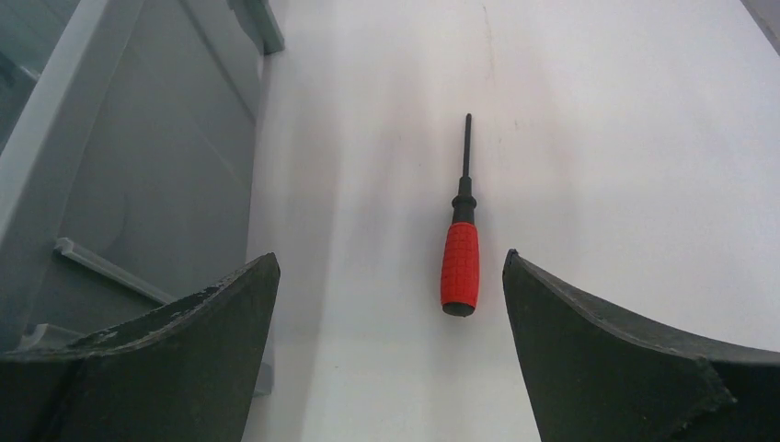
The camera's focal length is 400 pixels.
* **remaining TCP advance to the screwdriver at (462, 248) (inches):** 2.2
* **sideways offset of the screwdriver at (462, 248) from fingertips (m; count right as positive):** +0.043
